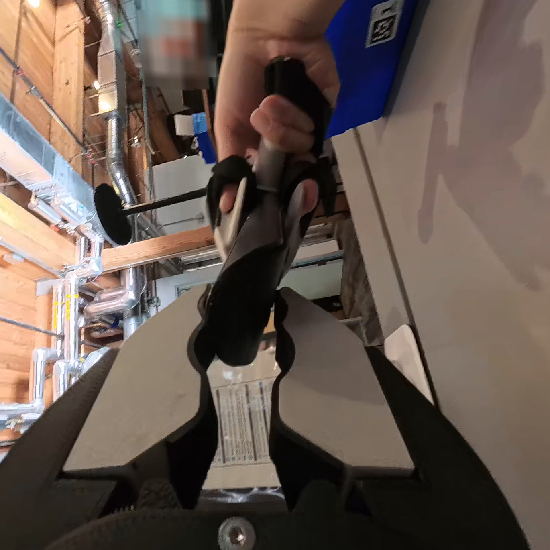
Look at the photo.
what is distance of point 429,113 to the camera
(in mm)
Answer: 367
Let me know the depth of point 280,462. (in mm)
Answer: 71
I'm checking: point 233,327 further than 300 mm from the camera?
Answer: no
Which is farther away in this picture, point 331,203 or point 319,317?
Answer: point 331,203
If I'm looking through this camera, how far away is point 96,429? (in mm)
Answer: 63
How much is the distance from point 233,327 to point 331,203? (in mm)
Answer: 221
